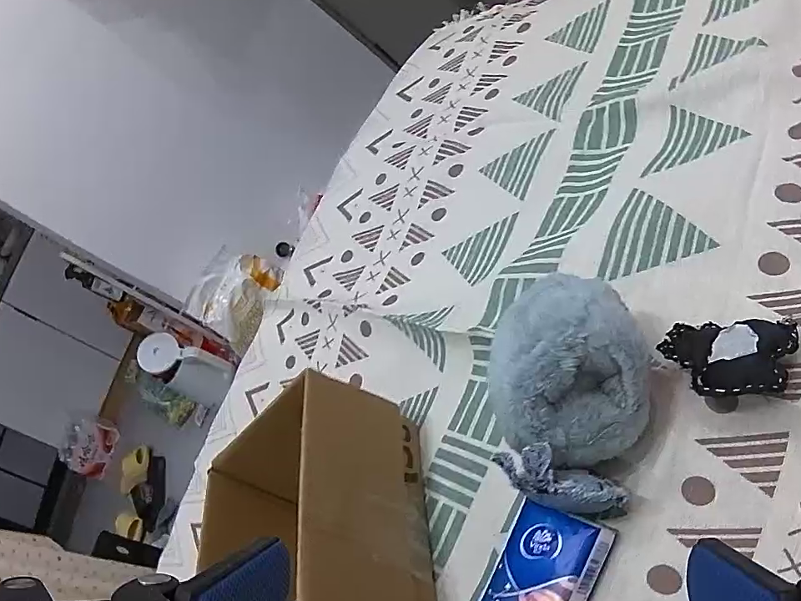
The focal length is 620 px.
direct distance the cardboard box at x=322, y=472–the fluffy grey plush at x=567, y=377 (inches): 6
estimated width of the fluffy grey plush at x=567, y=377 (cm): 7
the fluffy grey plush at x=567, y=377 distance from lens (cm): 27
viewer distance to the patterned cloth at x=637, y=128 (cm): 40
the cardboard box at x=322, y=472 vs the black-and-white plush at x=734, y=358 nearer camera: black-and-white plush
